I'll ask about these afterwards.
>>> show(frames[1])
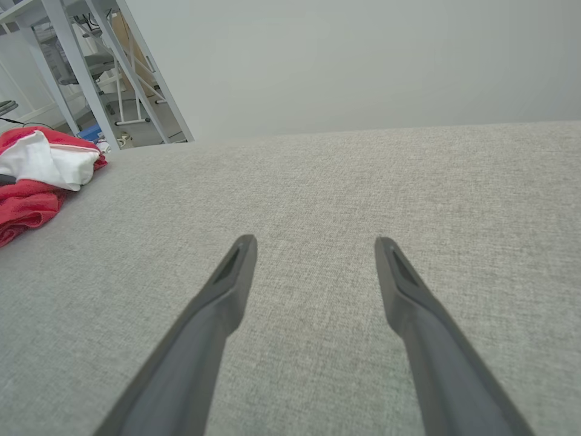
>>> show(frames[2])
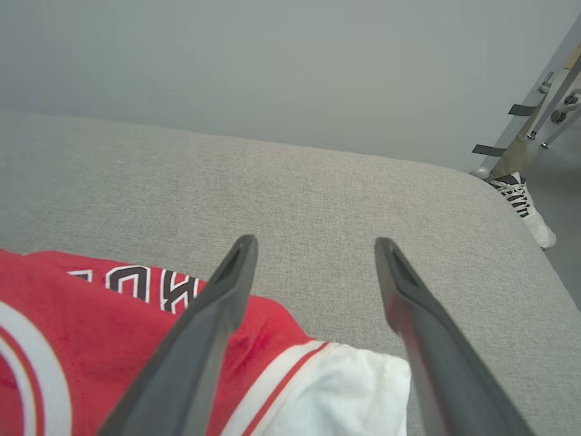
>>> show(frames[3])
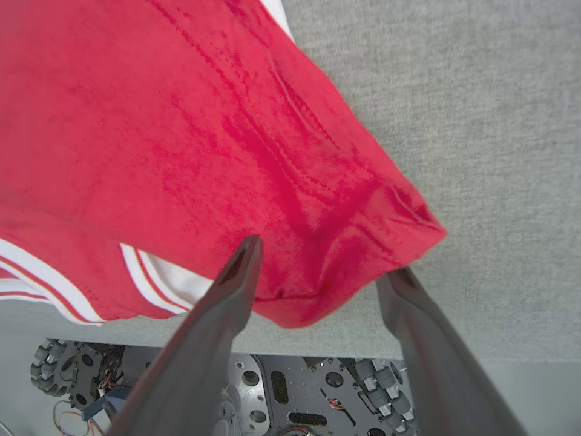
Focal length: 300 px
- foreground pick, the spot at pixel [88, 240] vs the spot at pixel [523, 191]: the spot at pixel [523, 191]
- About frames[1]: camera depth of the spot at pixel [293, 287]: 15.3 cm
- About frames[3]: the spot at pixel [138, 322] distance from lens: 17.9 cm
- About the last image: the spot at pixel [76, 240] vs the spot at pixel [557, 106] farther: the spot at pixel [76, 240]
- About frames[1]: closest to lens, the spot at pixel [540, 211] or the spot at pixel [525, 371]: the spot at pixel [525, 371]
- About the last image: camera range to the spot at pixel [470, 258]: 12.3 cm
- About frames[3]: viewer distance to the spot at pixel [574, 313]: 12.3 cm
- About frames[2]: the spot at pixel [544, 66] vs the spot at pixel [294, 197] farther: the spot at pixel [544, 66]
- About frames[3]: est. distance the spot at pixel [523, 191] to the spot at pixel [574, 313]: 6.6 cm
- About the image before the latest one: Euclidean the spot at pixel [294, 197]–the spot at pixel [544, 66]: 50.7 cm
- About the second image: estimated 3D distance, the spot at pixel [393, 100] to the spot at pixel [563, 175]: 114.0 cm
